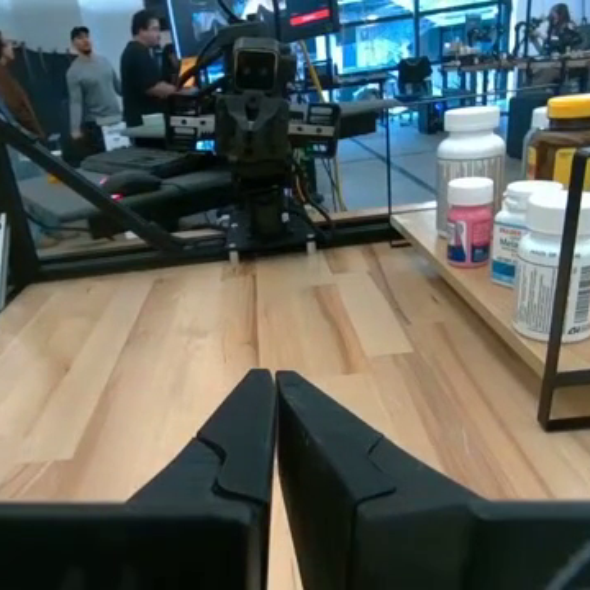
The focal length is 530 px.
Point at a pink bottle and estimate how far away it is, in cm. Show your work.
Pixel: (469, 194)
Opposite edges: (470, 177), (470, 266)
Apparent size = 266 − 177 = 89 px
Real size ≈ 8.1 cm
Distance = focal length × real size / apparent size = 530 × 8.1 / 89 = 48.2 cm
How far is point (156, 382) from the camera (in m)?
0.471
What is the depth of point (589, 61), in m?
3.679
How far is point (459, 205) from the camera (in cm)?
48.6
